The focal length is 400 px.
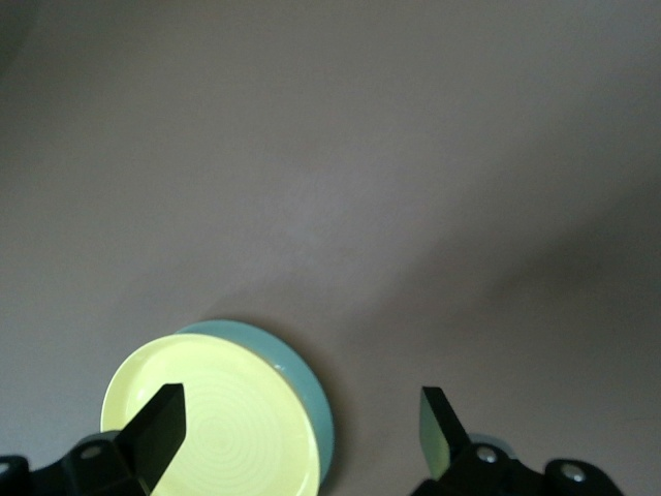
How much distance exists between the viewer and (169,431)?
0.14m

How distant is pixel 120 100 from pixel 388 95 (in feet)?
0.74

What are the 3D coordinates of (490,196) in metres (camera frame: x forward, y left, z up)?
(0.273, -0.107, 0.036)

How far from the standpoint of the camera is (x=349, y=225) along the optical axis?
29.9 cm

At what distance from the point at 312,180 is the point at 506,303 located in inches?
6.49

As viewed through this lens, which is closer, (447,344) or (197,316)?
(447,344)

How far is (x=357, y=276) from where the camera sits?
30.1 centimetres

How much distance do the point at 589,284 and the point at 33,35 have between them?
49.1 cm

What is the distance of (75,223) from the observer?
1.178 ft

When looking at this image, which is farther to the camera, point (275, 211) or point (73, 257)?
point (73, 257)

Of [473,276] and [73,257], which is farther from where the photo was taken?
[73,257]

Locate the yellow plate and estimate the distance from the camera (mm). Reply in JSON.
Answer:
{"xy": [218, 424], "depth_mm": 301}

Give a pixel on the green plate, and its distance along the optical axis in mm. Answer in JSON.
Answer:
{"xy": [305, 378], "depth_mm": 302}

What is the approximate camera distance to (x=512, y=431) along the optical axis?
284 millimetres

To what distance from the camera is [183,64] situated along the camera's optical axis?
1.042 feet

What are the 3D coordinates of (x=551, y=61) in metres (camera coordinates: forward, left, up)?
(0.256, -0.141, 0.122)

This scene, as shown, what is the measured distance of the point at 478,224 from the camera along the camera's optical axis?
27.6cm

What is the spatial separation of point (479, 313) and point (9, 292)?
433 millimetres

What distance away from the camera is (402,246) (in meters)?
0.29
